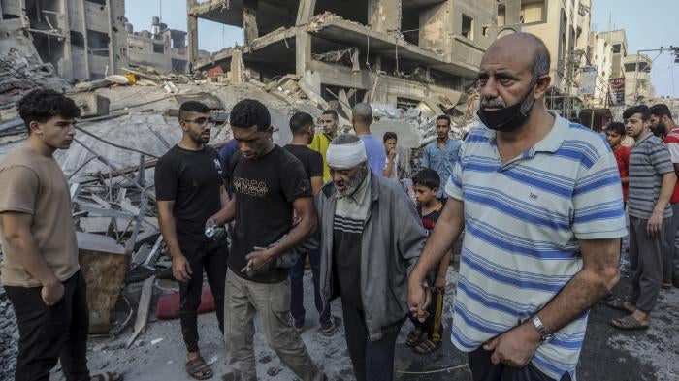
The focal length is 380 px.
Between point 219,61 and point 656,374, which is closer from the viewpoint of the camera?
point 656,374

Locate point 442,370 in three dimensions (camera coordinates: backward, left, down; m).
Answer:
(-3.05, -0.84, 1.46)

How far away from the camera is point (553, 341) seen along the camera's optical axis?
1.38m

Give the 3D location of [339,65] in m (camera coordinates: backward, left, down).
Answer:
(-17.17, -0.02, -5.71)

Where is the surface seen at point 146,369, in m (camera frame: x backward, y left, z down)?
(-3.12, 1.60, 1.49)

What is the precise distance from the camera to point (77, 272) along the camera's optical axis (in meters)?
2.45

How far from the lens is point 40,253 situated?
2119 millimetres

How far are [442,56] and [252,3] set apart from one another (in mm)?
10661

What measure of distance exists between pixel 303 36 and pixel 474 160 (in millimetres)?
15742

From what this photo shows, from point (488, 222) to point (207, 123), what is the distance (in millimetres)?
2370

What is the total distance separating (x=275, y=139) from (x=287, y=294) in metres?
5.89

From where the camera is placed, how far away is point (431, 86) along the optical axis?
22484 mm

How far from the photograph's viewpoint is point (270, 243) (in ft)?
7.99

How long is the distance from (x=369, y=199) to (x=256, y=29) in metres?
20.7

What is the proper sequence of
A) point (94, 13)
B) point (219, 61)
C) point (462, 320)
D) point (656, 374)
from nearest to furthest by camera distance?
point (462, 320) < point (656, 374) < point (219, 61) < point (94, 13)

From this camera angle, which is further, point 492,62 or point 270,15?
point 270,15

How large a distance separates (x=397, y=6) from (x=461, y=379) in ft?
60.8

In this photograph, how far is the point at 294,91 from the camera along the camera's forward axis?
50.2 feet

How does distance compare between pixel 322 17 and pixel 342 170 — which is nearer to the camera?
pixel 342 170

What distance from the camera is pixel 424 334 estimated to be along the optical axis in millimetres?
3398

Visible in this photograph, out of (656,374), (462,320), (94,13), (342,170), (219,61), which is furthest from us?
(94,13)

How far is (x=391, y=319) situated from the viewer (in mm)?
2160

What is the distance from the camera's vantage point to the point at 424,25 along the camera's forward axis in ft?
71.9
